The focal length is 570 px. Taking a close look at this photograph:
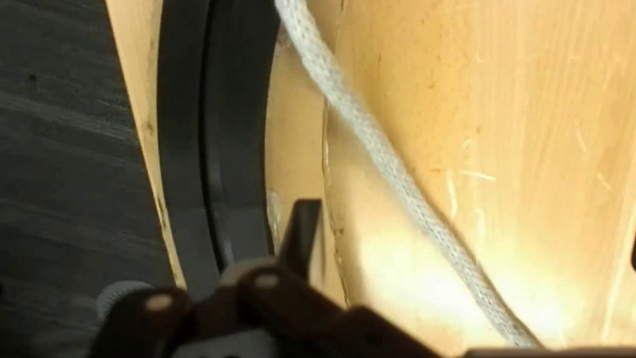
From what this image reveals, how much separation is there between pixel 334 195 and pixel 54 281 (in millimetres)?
1339

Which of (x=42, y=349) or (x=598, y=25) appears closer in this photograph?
(x=598, y=25)

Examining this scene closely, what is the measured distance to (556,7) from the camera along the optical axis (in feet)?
1.25

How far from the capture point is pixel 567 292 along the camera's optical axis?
1.502 feet

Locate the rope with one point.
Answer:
(386,160)

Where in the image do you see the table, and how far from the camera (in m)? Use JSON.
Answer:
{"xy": [570, 75], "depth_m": 0.395}

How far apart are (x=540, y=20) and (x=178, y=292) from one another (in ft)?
1.16

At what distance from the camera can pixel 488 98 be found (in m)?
0.41

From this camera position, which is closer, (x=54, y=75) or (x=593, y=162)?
(x=593, y=162)

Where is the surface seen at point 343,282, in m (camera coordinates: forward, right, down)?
(0.469, 0.022, 0.086)

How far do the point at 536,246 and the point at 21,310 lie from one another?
1532 mm

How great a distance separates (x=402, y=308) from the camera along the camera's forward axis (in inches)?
18.75

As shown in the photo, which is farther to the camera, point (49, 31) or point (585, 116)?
point (49, 31)

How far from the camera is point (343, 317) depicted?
0.09 meters

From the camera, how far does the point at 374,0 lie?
15.38 inches

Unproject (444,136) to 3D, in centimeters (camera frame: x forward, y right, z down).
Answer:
(42.4, 9.7, -3.3)

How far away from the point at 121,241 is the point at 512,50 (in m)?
1.30

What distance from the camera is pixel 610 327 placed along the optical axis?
46.7cm

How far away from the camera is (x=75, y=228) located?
1.50m
